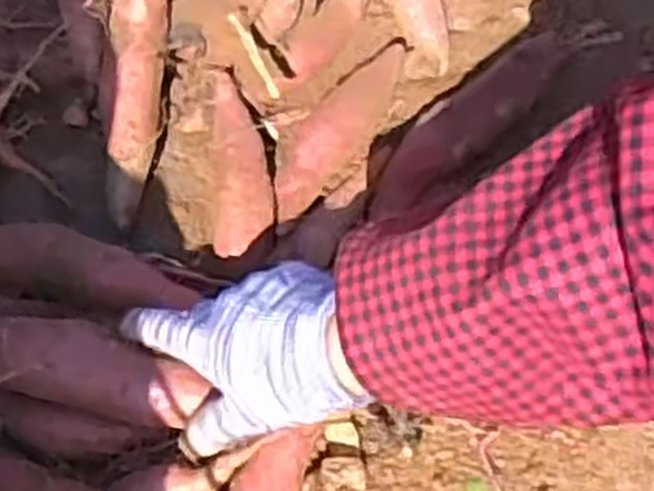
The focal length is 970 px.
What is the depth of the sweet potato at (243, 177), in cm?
62.2
